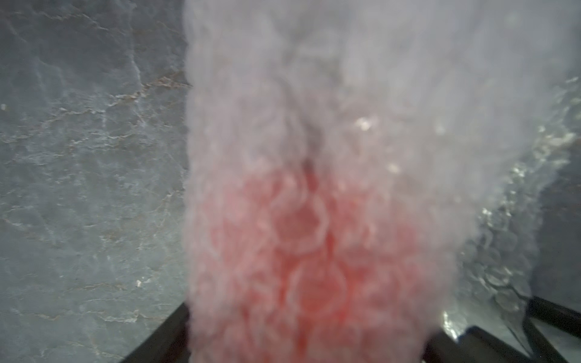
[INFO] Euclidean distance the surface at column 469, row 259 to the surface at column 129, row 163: 22 cm
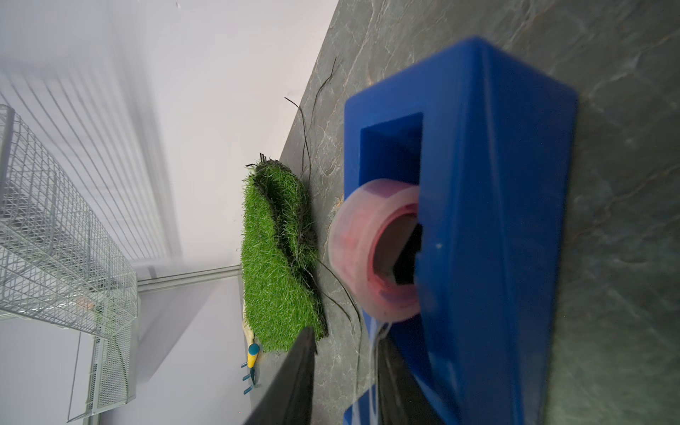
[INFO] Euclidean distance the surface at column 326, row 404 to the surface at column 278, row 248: 18 cm
